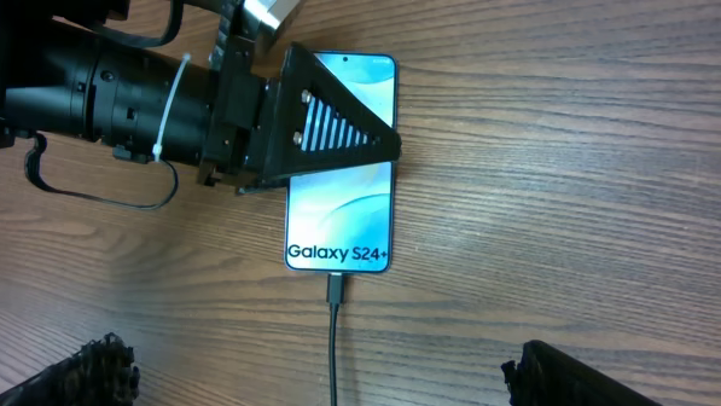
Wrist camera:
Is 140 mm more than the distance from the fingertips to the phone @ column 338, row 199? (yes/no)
No.
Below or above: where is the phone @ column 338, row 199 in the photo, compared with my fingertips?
Above.
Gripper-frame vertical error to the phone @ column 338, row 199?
Down 41 mm.
